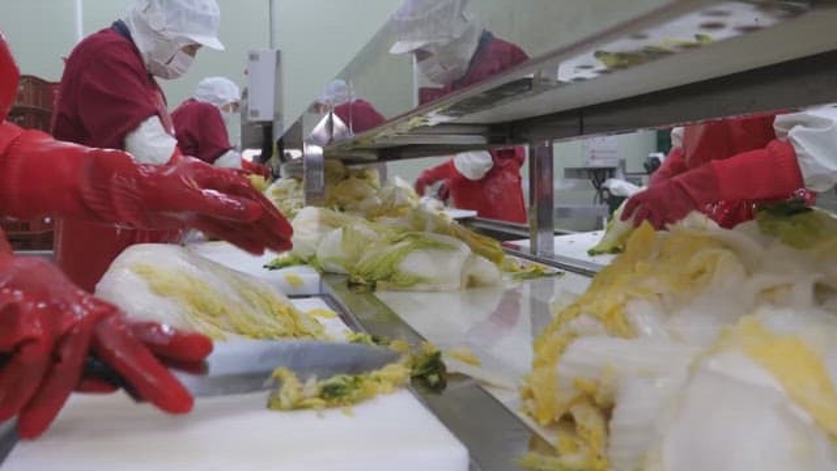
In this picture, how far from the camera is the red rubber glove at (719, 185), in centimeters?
170.1 centimeters

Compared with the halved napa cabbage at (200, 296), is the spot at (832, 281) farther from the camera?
no

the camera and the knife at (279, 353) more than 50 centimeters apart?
yes

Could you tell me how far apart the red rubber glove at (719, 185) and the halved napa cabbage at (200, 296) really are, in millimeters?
812 millimeters

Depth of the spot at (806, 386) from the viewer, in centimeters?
91.5 centimeters

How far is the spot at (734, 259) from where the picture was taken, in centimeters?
105.7 centimeters

